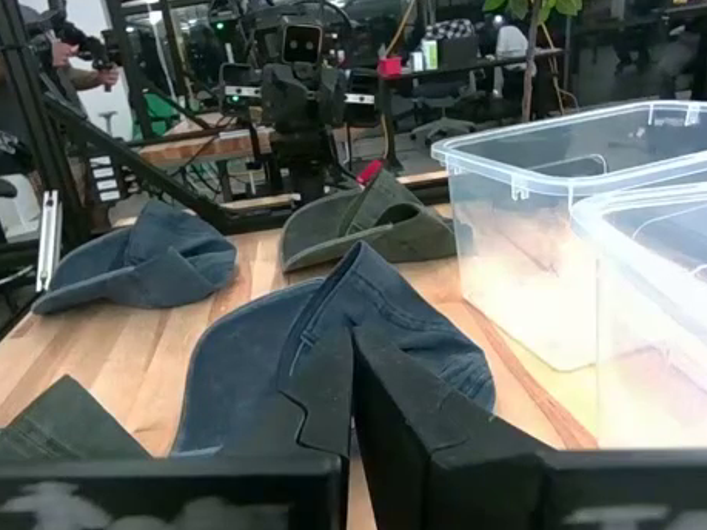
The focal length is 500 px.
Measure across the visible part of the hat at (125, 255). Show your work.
True span ≈ 21.5 cm
Edge pixels: (64, 259), (235, 250)
Apparent span = √((235 − 64)² + (259 − 250)²) = 171 px
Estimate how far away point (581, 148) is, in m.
0.48
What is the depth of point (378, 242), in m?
0.55
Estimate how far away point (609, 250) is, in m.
0.21
